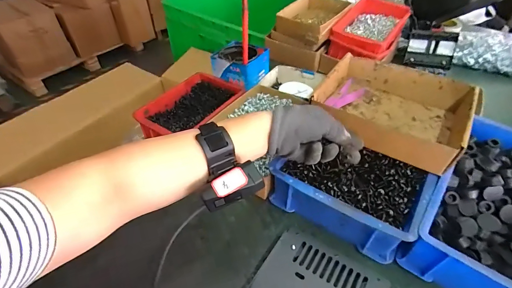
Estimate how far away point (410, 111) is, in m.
0.43
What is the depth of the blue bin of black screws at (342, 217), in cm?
42.2
